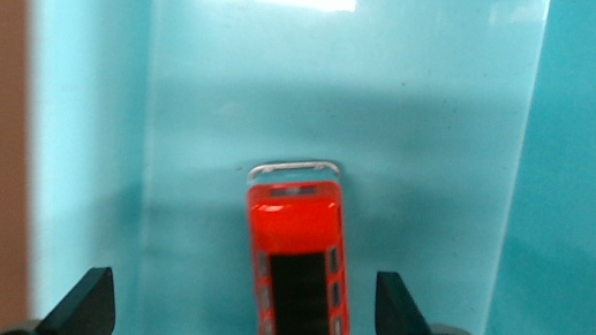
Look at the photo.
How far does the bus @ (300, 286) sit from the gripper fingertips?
The bus @ (300, 286) is 2.1 in away.
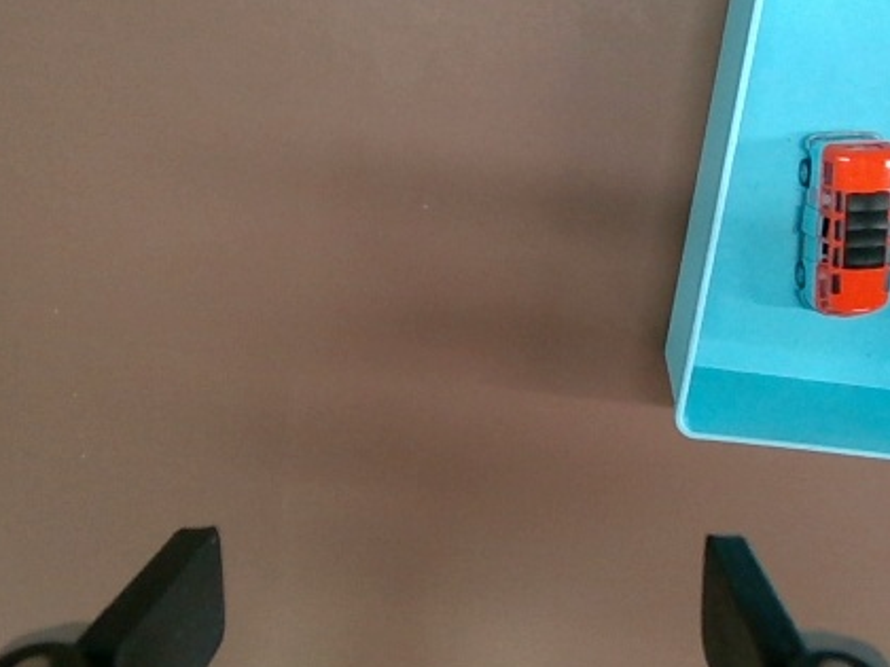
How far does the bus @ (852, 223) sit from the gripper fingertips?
The bus @ (852, 223) is 17.0 in away.
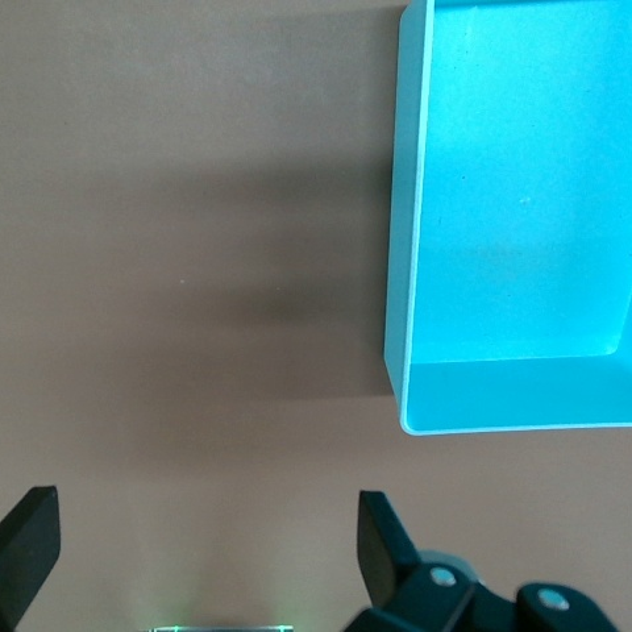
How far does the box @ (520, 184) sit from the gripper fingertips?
The box @ (520, 184) is 15.3 in away.
